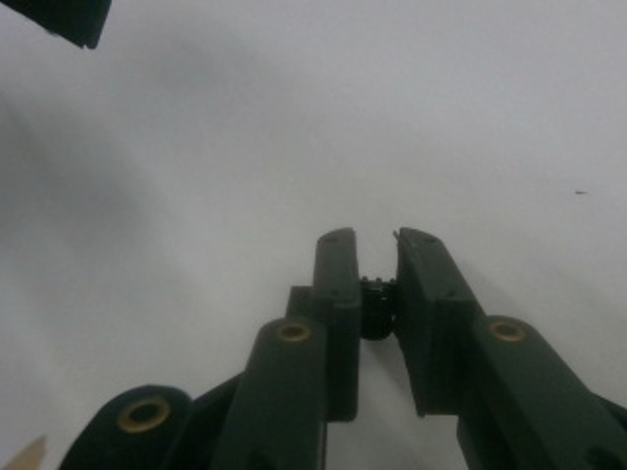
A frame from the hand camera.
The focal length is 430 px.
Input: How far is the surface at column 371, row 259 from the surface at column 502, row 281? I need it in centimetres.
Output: 4.1
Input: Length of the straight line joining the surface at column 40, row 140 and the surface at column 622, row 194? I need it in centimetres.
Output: 23.1
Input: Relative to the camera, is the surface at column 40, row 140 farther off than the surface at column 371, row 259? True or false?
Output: True
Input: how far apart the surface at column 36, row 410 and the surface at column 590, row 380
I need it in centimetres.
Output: 15.5
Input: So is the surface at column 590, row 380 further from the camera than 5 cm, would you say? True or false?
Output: True
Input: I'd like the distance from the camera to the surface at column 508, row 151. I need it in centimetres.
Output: 15.5
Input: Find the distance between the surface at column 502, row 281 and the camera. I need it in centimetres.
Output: 12.8
